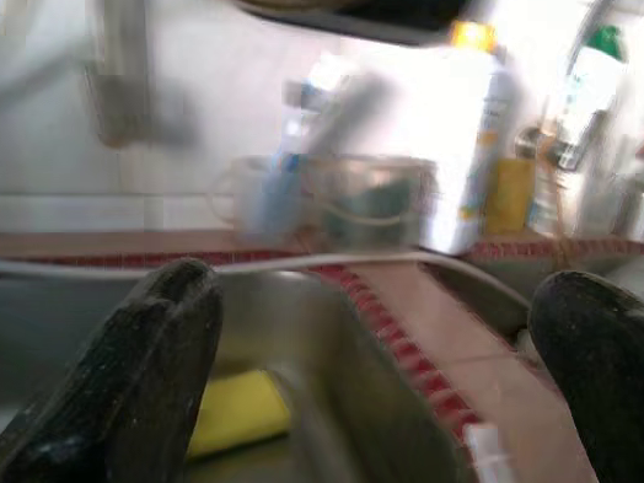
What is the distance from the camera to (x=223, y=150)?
0.491 m

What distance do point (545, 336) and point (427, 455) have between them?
9.01 inches

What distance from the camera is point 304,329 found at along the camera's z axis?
0.470m

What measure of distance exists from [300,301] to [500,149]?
1.013 feet

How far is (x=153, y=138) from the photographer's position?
46.9 cm

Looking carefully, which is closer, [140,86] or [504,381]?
[504,381]

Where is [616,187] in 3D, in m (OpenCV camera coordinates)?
(0.360, -0.066, 0.589)

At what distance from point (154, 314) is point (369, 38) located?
471 mm

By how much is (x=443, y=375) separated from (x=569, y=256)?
13.56 inches

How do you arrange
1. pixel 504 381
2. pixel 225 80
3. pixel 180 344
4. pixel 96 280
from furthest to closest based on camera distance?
pixel 225 80 > pixel 96 280 > pixel 504 381 > pixel 180 344

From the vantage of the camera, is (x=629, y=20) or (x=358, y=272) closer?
(x=358, y=272)

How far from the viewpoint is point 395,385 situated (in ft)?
1.098

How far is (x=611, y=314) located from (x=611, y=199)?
1.987 feet

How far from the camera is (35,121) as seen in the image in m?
0.435

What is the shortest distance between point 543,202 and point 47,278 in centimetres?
52.1

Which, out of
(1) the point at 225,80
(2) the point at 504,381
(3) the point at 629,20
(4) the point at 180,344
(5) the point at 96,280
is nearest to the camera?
(4) the point at 180,344

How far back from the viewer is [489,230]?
58.1cm

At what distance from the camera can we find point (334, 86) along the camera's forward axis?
1.379 ft

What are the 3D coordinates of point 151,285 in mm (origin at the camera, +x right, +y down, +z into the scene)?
(-28, 7, 84)

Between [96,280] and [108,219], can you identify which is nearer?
[96,280]

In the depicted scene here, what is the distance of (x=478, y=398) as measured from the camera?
28.7 cm

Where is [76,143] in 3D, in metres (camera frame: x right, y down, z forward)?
(-0.218, -0.088, 0.451)

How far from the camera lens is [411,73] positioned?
0.516 metres
